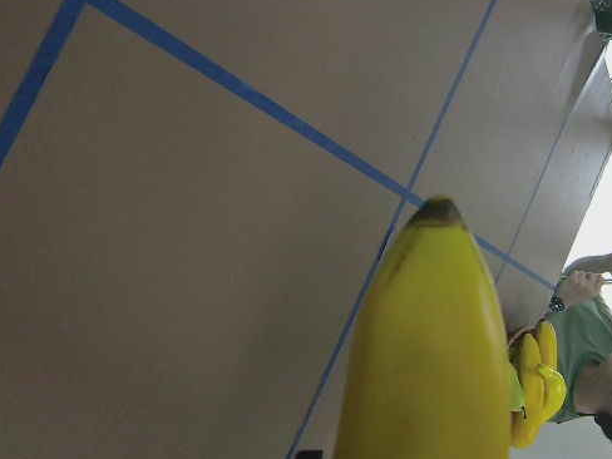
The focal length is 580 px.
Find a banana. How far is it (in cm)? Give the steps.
Position in the image: (427, 385)
Edges: (353, 330), (504, 330)
Size in the image = 504 − 353 = 151 px
Actual size ≈ 3.6 cm
Depth = focal length × actual size ÷ size in the image = 580 × 3.6 ÷ 151 = 13.8 cm
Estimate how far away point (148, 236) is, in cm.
36.4
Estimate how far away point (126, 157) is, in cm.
33.5
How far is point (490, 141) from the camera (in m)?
0.74
